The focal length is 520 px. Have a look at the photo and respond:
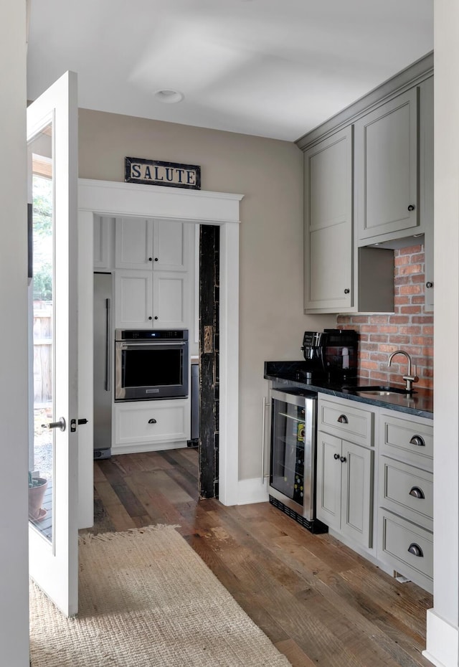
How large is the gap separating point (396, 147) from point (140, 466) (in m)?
3.25

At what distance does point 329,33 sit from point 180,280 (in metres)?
2.98

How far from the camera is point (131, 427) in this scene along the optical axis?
4898 mm

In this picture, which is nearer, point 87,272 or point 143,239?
point 87,272

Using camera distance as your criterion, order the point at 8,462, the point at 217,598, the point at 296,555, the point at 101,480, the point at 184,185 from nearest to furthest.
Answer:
the point at 8,462 < the point at 217,598 < the point at 296,555 < the point at 184,185 < the point at 101,480

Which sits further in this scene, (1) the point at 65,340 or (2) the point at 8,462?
(1) the point at 65,340

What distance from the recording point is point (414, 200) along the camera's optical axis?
269 centimetres

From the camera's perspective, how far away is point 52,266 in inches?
89.1

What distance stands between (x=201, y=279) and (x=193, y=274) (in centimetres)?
148

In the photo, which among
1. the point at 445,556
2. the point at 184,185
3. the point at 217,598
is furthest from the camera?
the point at 184,185

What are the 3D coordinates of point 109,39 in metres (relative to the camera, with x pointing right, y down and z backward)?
(-0.55, -1.35, -2.38)

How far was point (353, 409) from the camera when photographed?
9.09ft

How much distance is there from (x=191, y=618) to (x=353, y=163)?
8.67 feet

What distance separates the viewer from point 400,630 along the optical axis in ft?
6.93

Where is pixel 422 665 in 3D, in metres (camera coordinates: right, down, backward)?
(0.70, 1.21, -1.89)

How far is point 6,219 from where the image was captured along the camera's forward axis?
2.61 ft

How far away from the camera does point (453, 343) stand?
71.1 inches

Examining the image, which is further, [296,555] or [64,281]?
[296,555]

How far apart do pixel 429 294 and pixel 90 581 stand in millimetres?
2170

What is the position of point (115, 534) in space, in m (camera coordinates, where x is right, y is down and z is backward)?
(-0.68, 1.20, -3.08)

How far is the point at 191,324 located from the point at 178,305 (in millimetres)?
229

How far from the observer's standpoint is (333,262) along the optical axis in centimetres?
344

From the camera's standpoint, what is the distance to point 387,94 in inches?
112
